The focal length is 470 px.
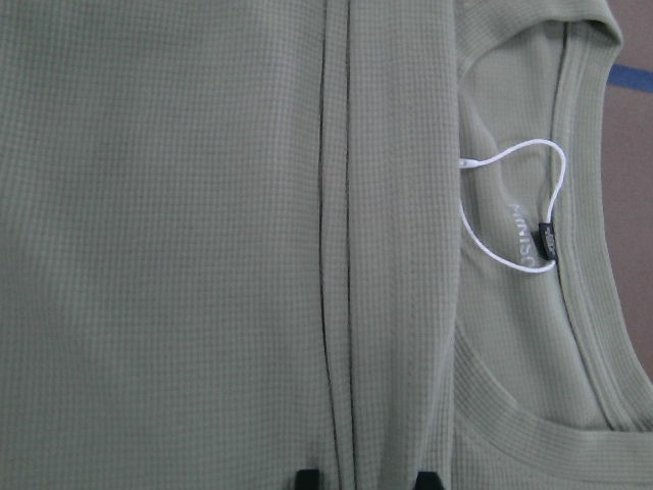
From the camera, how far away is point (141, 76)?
0.158 meters

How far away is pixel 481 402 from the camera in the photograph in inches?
6.62

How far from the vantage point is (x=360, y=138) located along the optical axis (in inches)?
6.30

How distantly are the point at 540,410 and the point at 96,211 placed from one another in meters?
0.170

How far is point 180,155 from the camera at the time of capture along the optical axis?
0.510 feet

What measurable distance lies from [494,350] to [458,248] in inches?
1.91

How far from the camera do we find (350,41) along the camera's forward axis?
0.168 metres

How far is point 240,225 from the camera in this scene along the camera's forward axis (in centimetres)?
15.3

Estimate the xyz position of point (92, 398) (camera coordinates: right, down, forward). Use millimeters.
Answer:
(-70, 46, 140)

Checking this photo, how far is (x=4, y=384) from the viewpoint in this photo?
0.450 feet

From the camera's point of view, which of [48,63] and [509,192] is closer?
[48,63]

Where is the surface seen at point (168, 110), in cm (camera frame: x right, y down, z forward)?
(-5.3, -4.4, 15.8)

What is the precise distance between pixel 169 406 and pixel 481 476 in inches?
4.25

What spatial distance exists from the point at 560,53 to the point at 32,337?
0.220 m

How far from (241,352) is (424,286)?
0.201 feet

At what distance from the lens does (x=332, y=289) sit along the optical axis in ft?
0.512

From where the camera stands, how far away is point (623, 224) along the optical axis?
0.196 m

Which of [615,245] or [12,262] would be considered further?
[615,245]

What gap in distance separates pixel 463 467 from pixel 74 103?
0.586ft

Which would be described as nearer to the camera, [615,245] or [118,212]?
[118,212]

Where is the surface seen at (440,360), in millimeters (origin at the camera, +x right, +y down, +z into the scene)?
(35, 36, 145)
